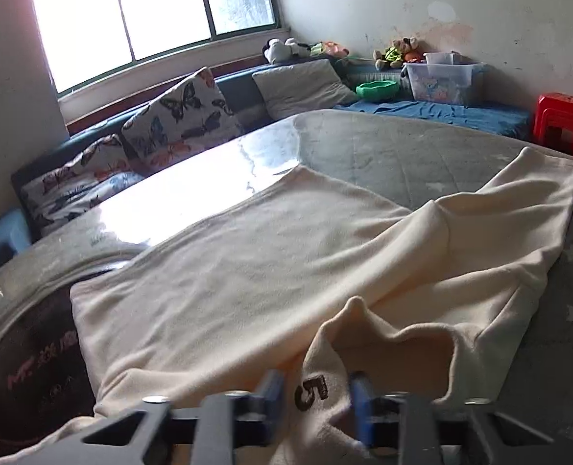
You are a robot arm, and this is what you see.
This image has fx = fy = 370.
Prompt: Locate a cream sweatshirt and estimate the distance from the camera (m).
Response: <266, 265>, 0.280 meters

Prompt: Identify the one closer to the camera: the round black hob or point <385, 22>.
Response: the round black hob

